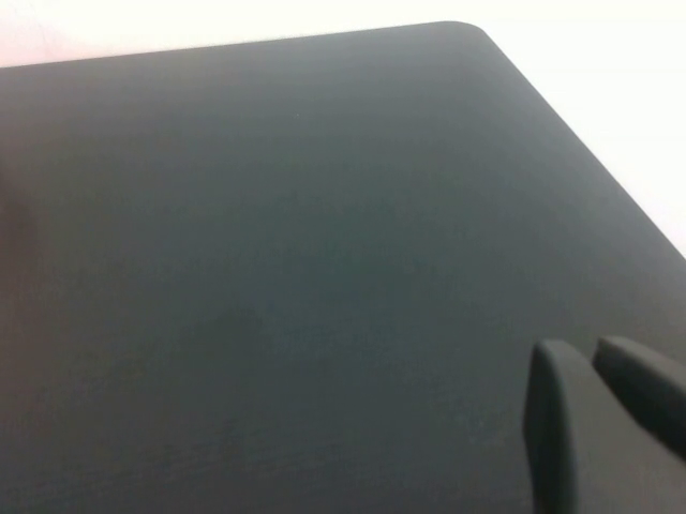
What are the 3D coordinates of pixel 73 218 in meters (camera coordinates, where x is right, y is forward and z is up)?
(-0.156, 0.388, 0.027)

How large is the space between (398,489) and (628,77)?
1.203 feet

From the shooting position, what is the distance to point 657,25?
1.465 feet

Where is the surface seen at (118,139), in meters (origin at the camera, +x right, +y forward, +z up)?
(-0.150, 0.452, 0.087)

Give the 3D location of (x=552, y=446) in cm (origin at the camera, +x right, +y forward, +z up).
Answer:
(3.1, 9.1, -2.5)

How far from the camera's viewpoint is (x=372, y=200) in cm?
40.7

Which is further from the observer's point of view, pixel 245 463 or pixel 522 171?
pixel 522 171

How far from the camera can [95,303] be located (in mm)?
338

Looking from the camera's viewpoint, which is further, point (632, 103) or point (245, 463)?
point (632, 103)

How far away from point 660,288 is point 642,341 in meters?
0.05

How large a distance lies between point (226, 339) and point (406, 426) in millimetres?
98

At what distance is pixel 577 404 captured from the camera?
8.8cm

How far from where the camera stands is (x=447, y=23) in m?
0.61

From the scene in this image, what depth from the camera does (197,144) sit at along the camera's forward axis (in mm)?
451

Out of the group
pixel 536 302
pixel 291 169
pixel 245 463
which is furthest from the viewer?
pixel 291 169

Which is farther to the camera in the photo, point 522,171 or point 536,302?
point 522,171

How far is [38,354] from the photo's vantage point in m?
0.31

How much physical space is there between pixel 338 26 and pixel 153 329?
384 mm

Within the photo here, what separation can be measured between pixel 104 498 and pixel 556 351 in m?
0.21

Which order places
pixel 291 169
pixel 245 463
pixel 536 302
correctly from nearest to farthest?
pixel 245 463, pixel 536 302, pixel 291 169

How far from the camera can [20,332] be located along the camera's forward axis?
0.32 meters

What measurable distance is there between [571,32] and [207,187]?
321mm

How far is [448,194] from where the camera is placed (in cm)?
41.3
